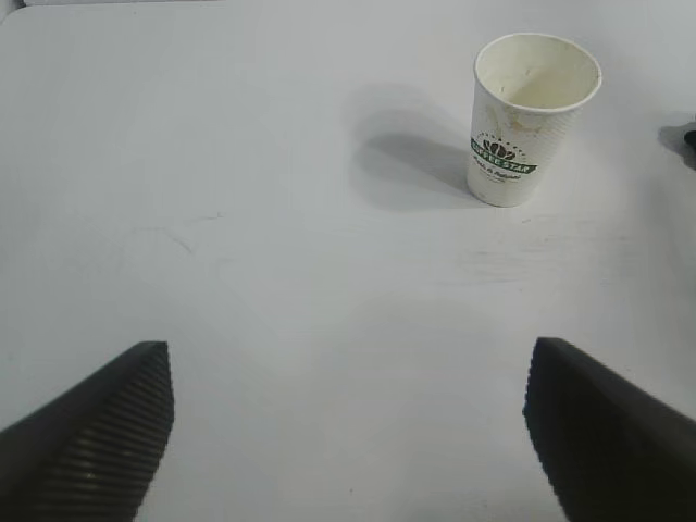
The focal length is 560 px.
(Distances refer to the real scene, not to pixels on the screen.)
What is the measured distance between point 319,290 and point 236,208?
0.108 m

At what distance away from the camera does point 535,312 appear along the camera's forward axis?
40.5 cm

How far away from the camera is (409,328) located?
399mm

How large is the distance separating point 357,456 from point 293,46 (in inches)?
16.93

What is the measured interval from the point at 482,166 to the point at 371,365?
17.8 cm

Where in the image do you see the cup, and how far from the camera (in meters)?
[526,121], 0.376 meters

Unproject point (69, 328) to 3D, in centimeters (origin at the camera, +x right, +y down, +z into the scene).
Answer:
(-20.2, 5.9, 40.0)

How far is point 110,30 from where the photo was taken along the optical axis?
24.19 inches

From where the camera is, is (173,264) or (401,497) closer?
(401,497)

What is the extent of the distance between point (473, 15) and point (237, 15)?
10.42 inches

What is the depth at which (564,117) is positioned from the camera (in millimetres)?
374

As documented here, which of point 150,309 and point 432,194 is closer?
point 150,309

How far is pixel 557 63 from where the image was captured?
1.355 ft

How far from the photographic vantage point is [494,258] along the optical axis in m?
0.434

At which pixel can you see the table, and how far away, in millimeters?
(272, 251), 441 millimeters

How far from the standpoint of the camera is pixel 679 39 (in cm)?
60.4

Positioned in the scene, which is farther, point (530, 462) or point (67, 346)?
point (67, 346)

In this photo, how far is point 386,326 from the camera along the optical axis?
401 millimetres

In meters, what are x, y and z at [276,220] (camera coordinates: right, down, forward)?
(-0.064, -0.021, 0.461)
